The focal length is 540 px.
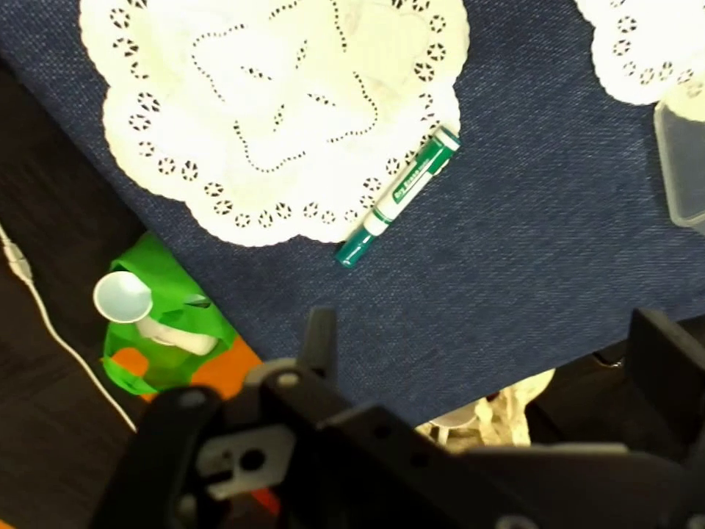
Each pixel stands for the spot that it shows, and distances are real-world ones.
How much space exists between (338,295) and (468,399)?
0.191m

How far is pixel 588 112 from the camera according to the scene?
16.15 inches

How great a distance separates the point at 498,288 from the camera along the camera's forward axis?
0.480 meters

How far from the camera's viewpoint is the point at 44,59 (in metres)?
0.342

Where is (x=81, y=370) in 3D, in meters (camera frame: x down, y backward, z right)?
(0.265, -1.377, -0.674)

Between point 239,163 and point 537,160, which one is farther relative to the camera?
point 537,160

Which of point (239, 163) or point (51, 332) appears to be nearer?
point (239, 163)

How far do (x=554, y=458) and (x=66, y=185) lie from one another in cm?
124.3

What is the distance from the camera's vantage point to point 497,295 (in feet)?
1.587

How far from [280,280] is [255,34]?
0.187 metres

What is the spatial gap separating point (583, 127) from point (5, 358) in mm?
1400

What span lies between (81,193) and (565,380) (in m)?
1.247

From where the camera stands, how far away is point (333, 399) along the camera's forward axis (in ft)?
0.355

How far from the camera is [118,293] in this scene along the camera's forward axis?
3.580 feet

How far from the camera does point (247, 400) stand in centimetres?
11.7

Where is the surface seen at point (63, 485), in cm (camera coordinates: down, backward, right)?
(62.2, -155.9, -81.1)

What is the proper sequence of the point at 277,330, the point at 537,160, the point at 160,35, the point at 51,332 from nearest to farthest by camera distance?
the point at 160,35, the point at 537,160, the point at 277,330, the point at 51,332

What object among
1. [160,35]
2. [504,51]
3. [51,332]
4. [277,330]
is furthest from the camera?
[51,332]

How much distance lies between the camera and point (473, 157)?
415 mm

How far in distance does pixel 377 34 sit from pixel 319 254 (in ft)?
0.559

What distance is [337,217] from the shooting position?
421mm

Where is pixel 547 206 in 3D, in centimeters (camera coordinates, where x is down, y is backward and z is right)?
(-4.8, -44.5, 16.4)

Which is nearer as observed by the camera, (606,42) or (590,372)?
(606,42)
